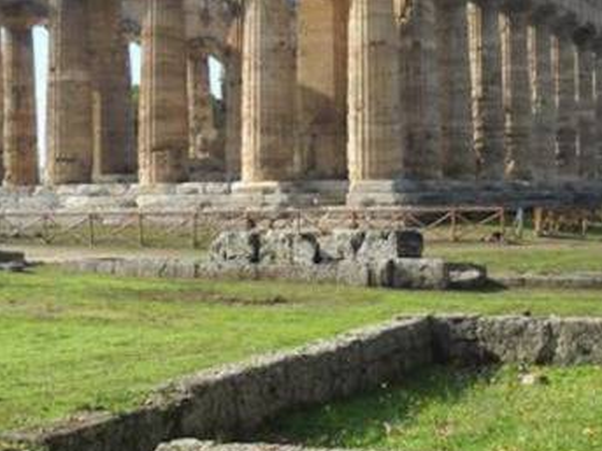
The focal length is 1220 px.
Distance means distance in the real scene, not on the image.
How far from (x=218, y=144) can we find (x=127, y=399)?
44135 mm

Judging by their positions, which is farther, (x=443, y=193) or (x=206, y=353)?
(x=443, y=193)

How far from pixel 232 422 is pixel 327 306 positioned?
29.0 ft

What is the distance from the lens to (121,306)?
17539mm

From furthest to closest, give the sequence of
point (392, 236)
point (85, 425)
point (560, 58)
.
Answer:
point (560, 58)
point (392, 236)
point (85, 425)

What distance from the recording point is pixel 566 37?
2130 inches

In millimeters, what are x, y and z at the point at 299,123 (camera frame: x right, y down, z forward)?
(-62, -3513, 42198)

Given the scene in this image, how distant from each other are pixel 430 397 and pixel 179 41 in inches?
1174

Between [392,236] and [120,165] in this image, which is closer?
[392,236]

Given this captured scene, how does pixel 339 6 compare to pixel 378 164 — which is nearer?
pixel 378 164

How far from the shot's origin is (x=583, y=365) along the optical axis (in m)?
12.7

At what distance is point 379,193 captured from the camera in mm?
33980

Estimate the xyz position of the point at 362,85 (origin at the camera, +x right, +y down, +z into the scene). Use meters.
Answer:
(1.78, -4.07, 35.44)

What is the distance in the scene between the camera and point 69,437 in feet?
24.4

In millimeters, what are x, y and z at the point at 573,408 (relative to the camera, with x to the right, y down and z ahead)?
(2267, 1521, 10292)

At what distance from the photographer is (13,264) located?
83.7 ft

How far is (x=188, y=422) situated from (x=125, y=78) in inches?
1447

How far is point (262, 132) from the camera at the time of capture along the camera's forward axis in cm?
3650

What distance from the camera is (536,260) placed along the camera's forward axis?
24512mm

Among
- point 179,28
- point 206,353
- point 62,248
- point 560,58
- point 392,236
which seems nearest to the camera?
point 206,353

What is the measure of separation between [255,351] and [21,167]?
34196 millimetres

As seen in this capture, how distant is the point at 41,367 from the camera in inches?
432

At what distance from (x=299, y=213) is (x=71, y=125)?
13004mm
